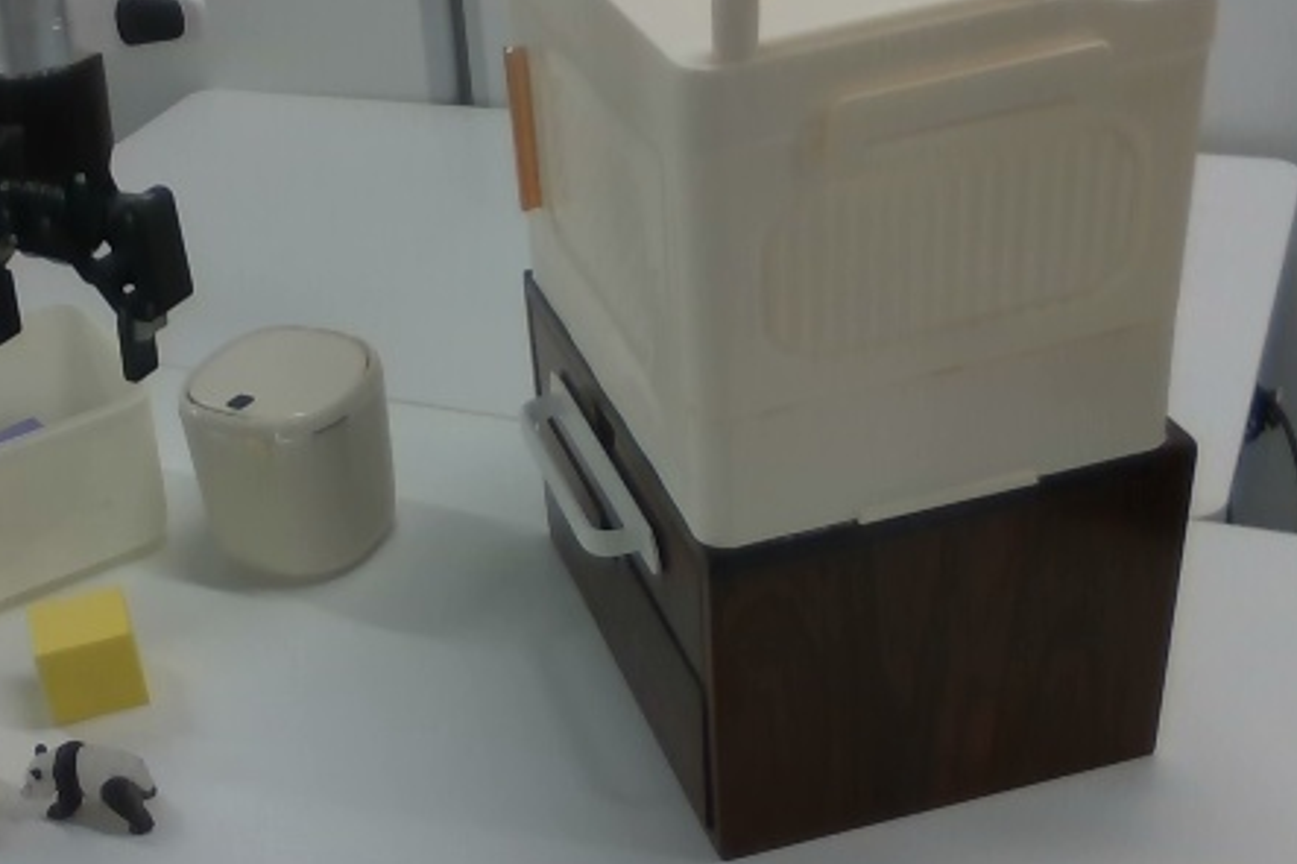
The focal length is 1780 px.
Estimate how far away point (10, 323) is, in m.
0.96
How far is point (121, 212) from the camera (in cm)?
85.4
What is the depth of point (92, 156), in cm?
85.8
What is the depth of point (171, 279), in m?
0.89
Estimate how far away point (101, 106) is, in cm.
85.6
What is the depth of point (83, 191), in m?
0.86
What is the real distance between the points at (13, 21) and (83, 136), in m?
0.07
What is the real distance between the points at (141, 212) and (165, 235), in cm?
2.2
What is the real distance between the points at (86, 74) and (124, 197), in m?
0.06
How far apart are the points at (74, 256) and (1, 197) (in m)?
0.05
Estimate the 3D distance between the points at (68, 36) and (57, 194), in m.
0.09
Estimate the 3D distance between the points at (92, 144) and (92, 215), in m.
0.03
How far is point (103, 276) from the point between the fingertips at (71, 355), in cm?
7.6
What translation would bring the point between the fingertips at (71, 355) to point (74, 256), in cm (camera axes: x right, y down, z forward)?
1.3, -4.4, -6.3
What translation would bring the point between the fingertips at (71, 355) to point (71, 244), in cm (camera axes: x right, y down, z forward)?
1.2, -4.9, -6.7
